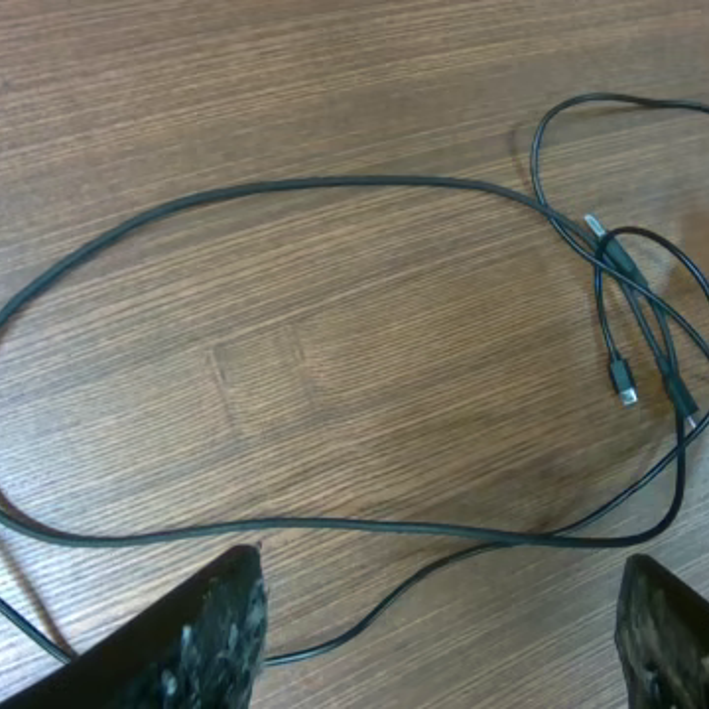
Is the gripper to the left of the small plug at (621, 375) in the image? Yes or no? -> Yes
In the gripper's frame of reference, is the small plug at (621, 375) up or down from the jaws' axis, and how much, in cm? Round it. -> Down by 8 centimetres
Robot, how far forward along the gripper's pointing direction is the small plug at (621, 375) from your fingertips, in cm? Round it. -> ~22 centimetres
